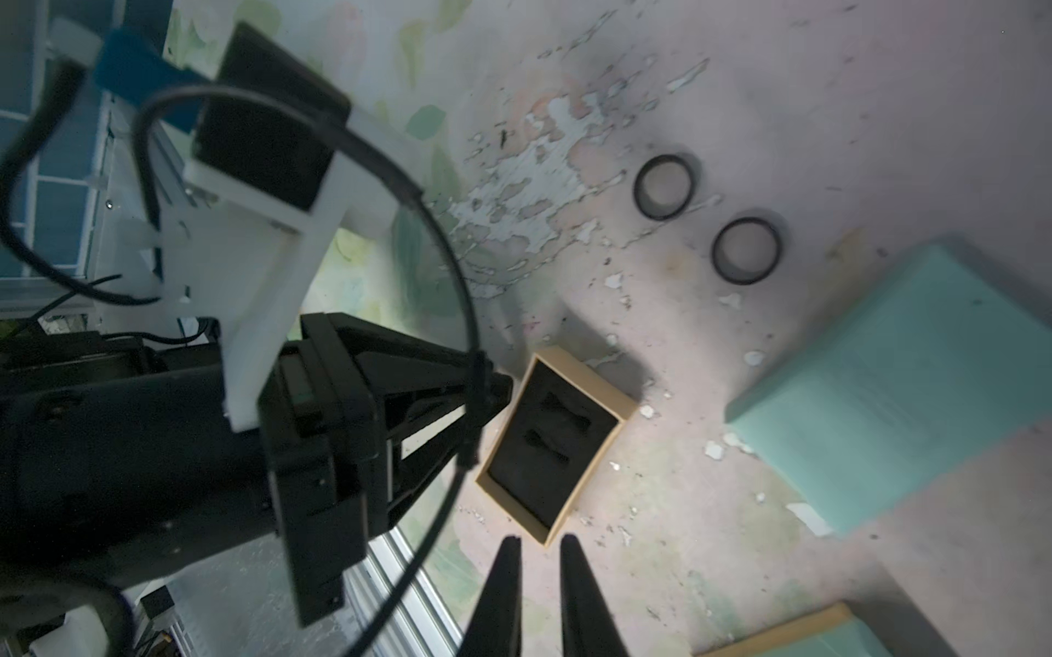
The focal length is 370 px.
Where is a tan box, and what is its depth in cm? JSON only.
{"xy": [575, 373], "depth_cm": 16.8}
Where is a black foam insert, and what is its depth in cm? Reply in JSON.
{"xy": [560, 427], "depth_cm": 16.9}
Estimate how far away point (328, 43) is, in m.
0.223
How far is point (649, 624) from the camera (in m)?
0.184
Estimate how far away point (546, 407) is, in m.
0.172
